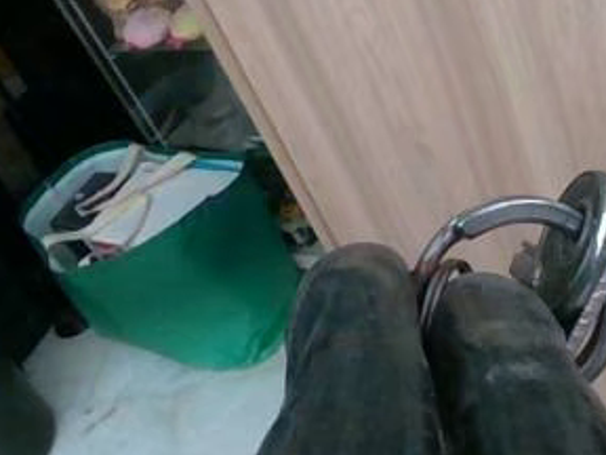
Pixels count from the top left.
<question>Please report the distance between the lens and the point at column 255, row 346.</question>
<answer>about 128.5 cm</answer>
<question>The green bag located at column 156, row 251 or the point at column 362, row 251: which one is farther away from the camera?</question>
<answer>the green bag located at column 156, row 251</answer>
<question>need distance the point at column 131, row 150 to the green bag located at column 156, row 251</question>
<answer>about 30.4 cm</answer>
<question>Need depth of the point at column 160, row 445 from the camera.</question>
<answer>about 128.1 cm</answer>
<question>Give the 3D distance separating the point at column 295, row 161 and the point at column 386, row 228.</question>
<answer>about 10.9 cm</answer>
<question>I want to know how far the point at column 386, row 228 is from the camera.</question>
<answer>about 83.0 cm</answer>
<question>Distance of the point at column 373, row 9 from the lens?</question>
<answer>about 62.4 cm</answer>
<question>Determine whether the point at column 131, row 150 is positioned at a distance of less than 90 cm from the camera. Return a boolean.</question>
<answer>false</answer>
